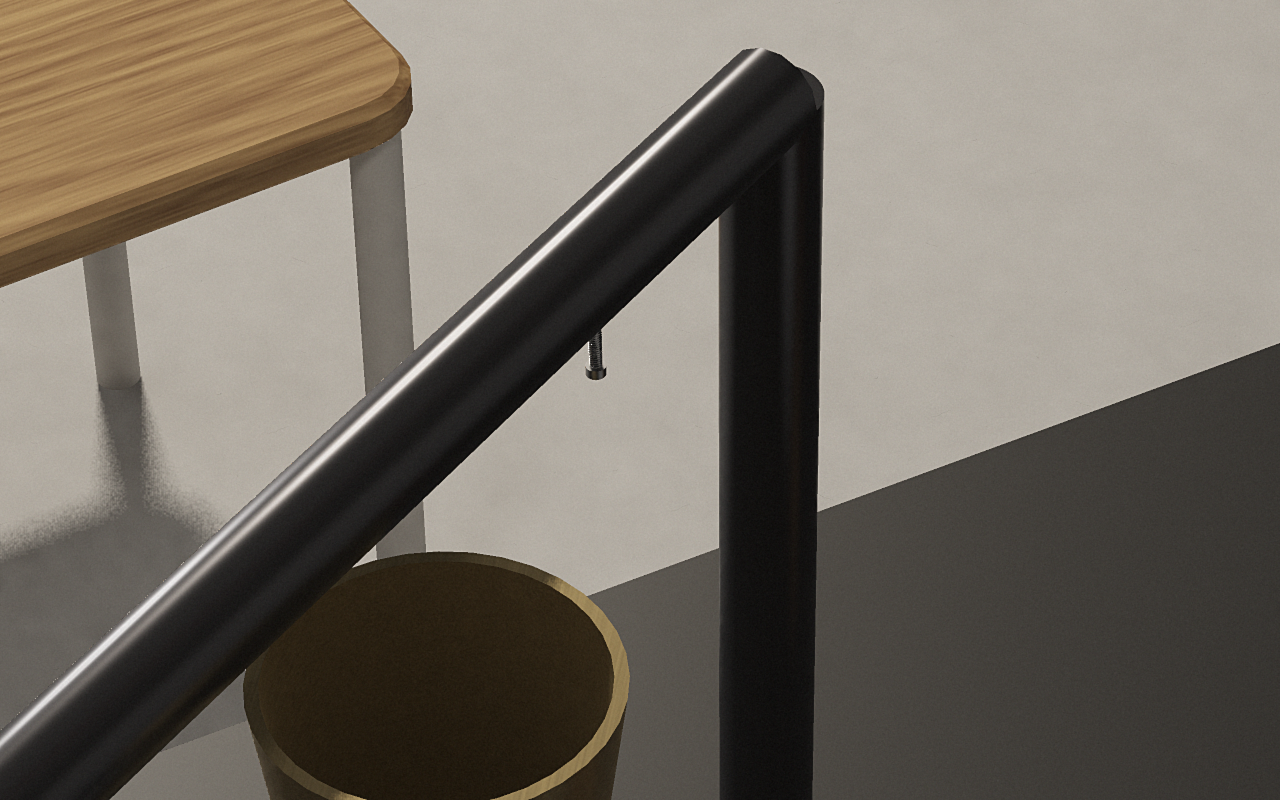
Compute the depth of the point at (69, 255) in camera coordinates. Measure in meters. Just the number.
2.18
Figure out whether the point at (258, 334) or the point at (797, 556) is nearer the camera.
point at (797, 556)
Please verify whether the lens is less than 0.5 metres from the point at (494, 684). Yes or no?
No
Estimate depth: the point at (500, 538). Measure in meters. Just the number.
2.68
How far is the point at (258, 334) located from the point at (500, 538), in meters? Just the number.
0.26
